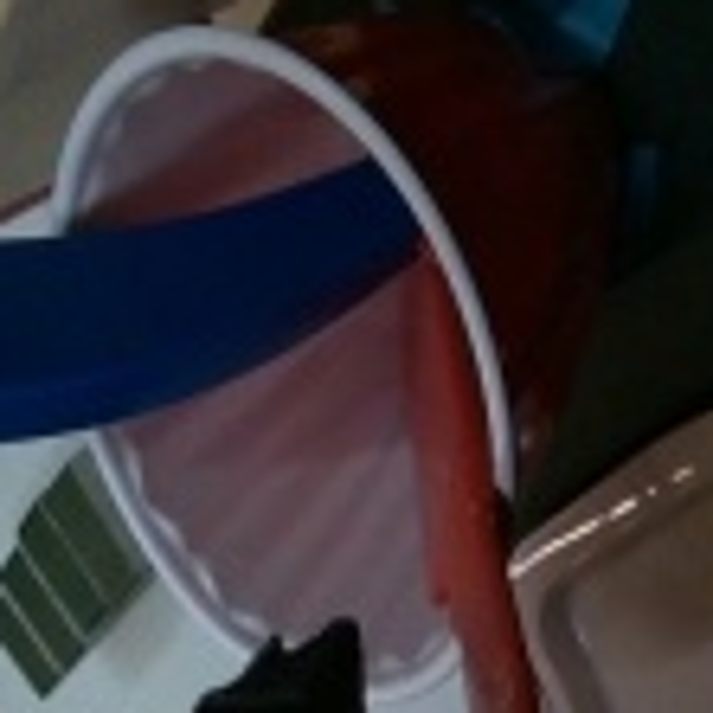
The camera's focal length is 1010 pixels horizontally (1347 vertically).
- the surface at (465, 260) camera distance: 16 cm.
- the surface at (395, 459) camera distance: 25 cm.
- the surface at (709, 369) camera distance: 27 cm.
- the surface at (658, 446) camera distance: 27 cm.
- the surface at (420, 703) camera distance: 36 cm.
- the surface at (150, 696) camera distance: 44 cm.
